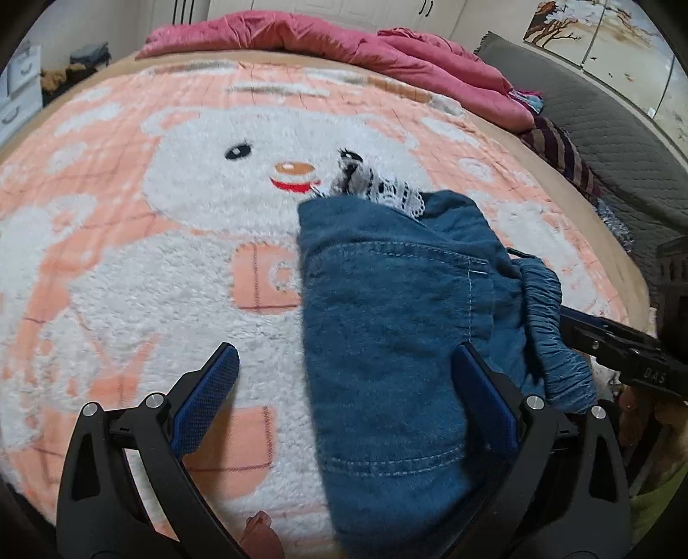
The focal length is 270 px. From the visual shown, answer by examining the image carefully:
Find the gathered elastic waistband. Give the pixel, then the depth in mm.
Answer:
[554, 326], 113 mm

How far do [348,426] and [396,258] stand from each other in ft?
0.249

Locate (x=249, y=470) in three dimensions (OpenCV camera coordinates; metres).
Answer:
(-0.042, 0.088, 0.089)

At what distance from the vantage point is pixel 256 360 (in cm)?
11.9

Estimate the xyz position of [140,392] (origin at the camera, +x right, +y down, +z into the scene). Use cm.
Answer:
(-9.8, 5.7, 9.0)

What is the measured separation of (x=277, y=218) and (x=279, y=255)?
0.114ft

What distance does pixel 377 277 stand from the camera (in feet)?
0.372

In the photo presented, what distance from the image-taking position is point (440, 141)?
1.250 feet

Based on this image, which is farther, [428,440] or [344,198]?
[344,198]

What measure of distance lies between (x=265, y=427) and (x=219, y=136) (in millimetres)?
268

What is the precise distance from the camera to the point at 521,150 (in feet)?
2.141

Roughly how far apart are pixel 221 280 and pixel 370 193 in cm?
10.3

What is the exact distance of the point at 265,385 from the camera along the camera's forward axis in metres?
0.113

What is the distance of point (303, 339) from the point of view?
0.405 feet

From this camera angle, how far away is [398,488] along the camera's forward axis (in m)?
0.076

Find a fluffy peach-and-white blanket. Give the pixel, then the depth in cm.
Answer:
[171, 267], 13.3 cm

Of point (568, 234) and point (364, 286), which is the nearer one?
point (364, 286)

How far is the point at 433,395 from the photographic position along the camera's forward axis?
0.313 feet
